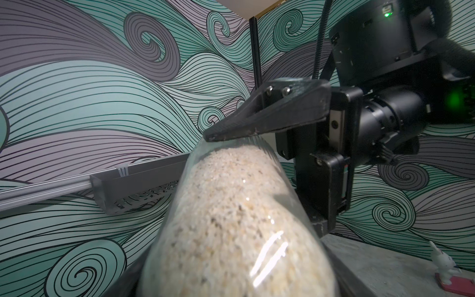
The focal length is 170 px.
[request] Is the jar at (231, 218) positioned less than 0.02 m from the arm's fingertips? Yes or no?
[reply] No.
